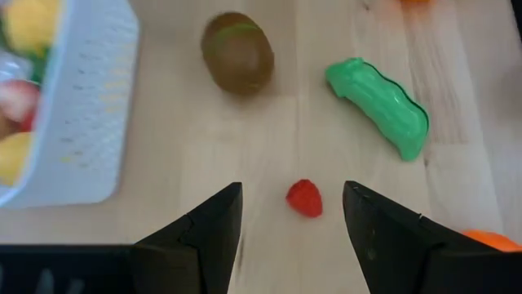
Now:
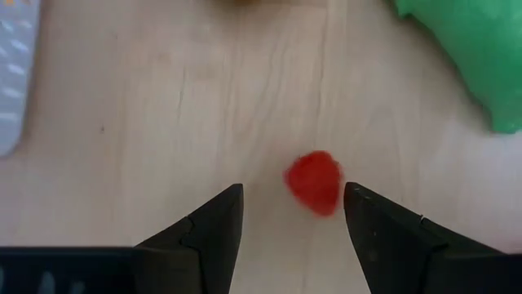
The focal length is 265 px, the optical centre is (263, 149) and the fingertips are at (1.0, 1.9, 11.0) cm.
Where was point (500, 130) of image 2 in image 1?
[405, 159]
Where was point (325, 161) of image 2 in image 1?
[308, 185]
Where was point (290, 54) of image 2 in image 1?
[278, 124]
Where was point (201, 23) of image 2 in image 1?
[224, 110]
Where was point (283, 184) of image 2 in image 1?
[282, 203]
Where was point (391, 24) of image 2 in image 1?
[334, 103]
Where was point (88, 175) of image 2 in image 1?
[158, 208]
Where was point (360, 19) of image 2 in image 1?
[316, 101]
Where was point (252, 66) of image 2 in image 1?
[256, 133]
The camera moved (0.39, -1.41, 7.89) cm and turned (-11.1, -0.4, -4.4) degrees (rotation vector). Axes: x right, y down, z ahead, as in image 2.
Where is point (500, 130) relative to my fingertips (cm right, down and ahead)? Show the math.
Same point in image 1: (405, 159)
Lens distortion: small
Corrected for the turn = (405, 159) rotated by (11.1, 0.4, 4.4) degrees = (409, 118)
Parallax in x = 409 - 500 = -91 px
Pixels from centre = 409 - 263 = 146 px
Depth = (focal length × move right - pixels from centre × move ahead) / parallax = (265 × 0.39 - 146 × 7.89) / (-91) = (103.35 - 1151.94) / (-91) = -1048.59 / (-91) = 11.5 cm
Right of the camera = (x - centre x) × depth / focal length = (500 - 263) × 11.5 / 265 = 10.3 cm
Down from the camera = (y - centre y) × depth / focal length = (130 - 149) × 11.5 / 265 = -0.8 cm
From the fingertips = (right, down, depth) - fingertips = (10.3, -0.8, 11.5) - (1.0, 1.9, 11.0) = (9.3, -2.7, 0.5) cm
Is that point where the fingertips would close? no
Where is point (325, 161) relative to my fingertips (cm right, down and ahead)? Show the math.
Same point in image 1: (308, 185)
Lens distortion: small
Corrected for the turn = (308, 185) rotated by (11.1, 0.4, 4.4) degrees = (309, 137)
Parallax in y = 137 - 161 = -24 px
Pixels from centre = 137 - 149 = -12 px
Depth = (focal length × move down - pixels from centre × move ahead) / parallax = (265 × (-1.41) - (-12) × 7.89) / (-24) = (-373.65 - (-94.68)) / (-24) = -278.97 / (-24) = 11.6 cm
Right of the camera = (x - centre x) × depth / focal length = (325 - 263) × 11.6 / 265 = 2.7 cm
Down from the camera = (y - centre y) × depth / focal length = (161 - 149) × 11.6 / 265 = 0.5 cm
From the fingertips = (right, down, depth) - fingertips = (2.7, 0.5, 11.6) - (1.0, 1.9, 11.0) = (1.7, -1.4, 0.6) cm
Is that point where the fingertips would close? maybe
